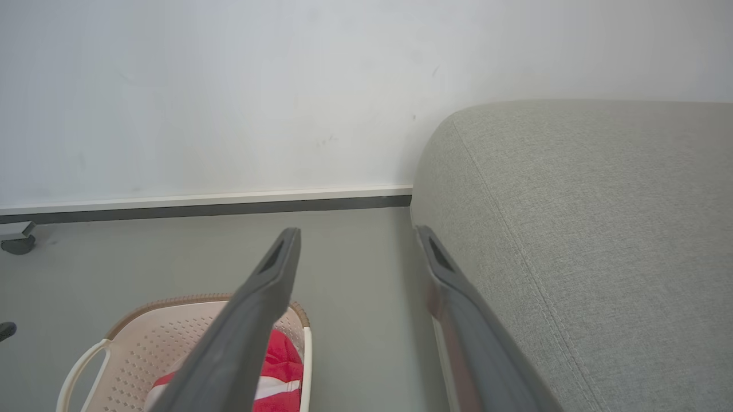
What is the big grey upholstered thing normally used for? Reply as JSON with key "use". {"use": "sitting"}
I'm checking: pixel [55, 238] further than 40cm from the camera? yes
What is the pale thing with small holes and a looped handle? A plastic basket
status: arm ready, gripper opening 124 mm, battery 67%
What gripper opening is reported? 124 mm
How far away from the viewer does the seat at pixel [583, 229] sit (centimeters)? 24.0
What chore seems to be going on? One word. Laundry
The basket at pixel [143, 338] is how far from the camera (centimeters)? 40.1
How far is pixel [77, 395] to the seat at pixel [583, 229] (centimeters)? 75.5
